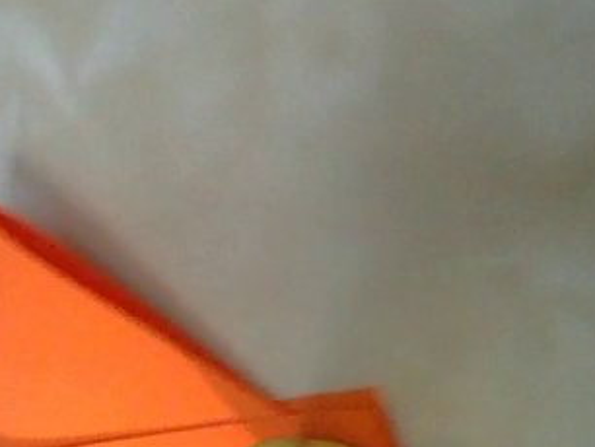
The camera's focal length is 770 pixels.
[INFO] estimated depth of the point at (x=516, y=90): 0.066 m
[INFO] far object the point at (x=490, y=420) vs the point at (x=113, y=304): the point at (x=113, y=304)
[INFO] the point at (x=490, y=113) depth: 0.068 m
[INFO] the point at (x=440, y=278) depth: 0.076 m
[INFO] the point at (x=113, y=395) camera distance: 0.113 m
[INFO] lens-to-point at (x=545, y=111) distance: 0.065 m
